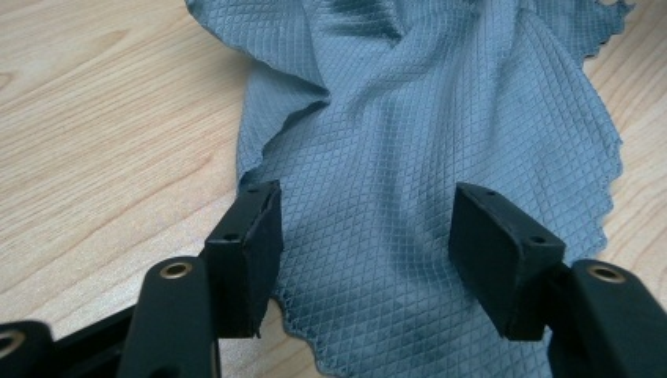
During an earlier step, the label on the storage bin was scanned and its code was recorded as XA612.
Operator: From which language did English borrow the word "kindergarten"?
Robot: English borrowed the word "kindergarten" from German.
Operator: Pixel (95,111) or pixel (156,43), farther from camera?
Robot: Pixel (156,43)
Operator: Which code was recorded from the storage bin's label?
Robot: The code was XA612.
Operator: Which is further into the scene, pixel (581,334) or pixel (24,243)?
Robot: Pixel (24,243)
Operator: What's the camera's distance to the grey cloth at pixel (408,158)? (in m)
Robot: Approximately 0.124m
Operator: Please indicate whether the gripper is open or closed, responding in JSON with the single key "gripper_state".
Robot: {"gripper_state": "open"}
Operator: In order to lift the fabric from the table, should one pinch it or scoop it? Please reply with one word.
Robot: Pinch
Operator: Okay, pixel (458,285) versus pixel (428,128): which one's closer to the camera?
Robot: Pixel (458,285)
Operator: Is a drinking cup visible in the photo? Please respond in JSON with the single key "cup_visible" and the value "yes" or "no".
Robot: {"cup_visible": "no"}
